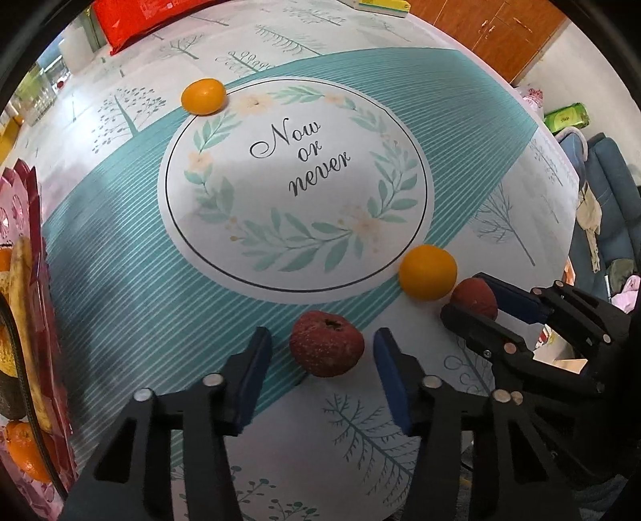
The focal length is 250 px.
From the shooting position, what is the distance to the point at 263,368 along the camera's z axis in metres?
0.098

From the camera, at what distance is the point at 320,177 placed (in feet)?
0.505

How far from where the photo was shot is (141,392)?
0.062m

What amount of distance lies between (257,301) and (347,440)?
9.7 cm

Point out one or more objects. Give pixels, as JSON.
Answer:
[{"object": "pink tray", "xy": [24, 209]}]

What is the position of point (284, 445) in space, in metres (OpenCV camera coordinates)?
(-0.020, 0.098, 0.113)

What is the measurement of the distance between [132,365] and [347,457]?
0.140 metres

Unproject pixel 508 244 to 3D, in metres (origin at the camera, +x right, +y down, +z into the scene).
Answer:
(0.169, -0.024, 0.171)

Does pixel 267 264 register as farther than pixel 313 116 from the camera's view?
No

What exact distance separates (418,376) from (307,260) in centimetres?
8.6

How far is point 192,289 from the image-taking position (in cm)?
12.6

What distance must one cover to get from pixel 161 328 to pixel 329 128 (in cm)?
18.0

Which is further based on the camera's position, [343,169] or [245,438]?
[343,169]

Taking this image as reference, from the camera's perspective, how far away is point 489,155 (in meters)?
0.197

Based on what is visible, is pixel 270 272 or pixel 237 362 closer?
pixel 237 362

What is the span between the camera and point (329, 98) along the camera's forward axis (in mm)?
176

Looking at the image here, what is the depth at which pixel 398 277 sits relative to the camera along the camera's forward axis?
0.146m

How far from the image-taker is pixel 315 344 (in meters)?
0.104
